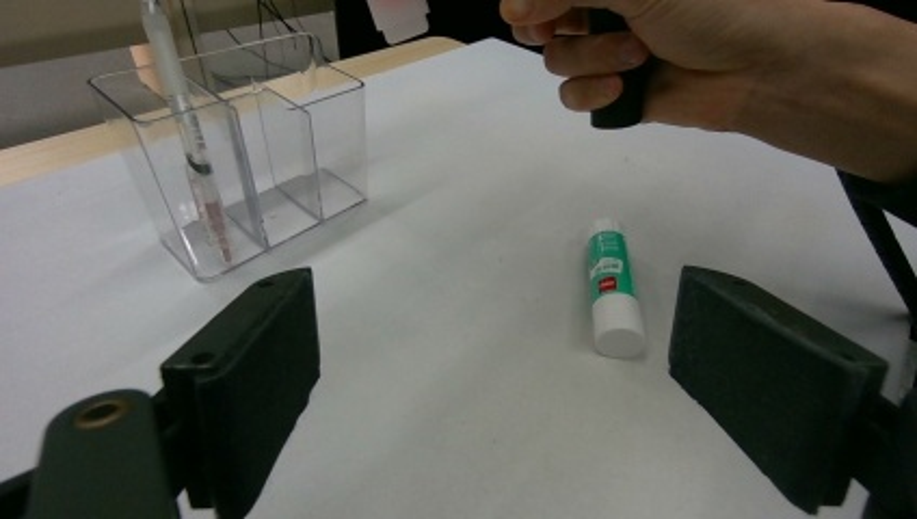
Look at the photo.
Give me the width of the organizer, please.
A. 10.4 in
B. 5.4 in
B.
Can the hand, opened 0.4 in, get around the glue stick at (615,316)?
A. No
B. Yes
A.
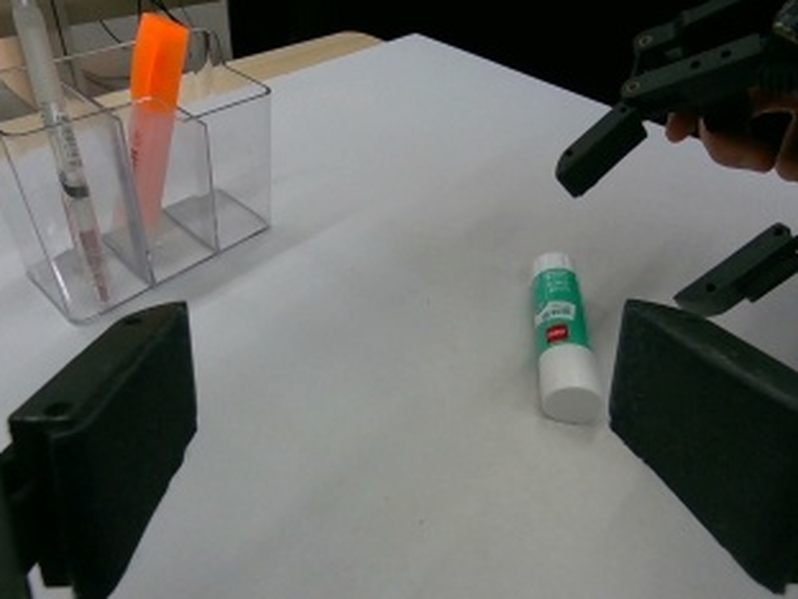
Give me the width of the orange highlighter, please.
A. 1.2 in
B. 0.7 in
B.
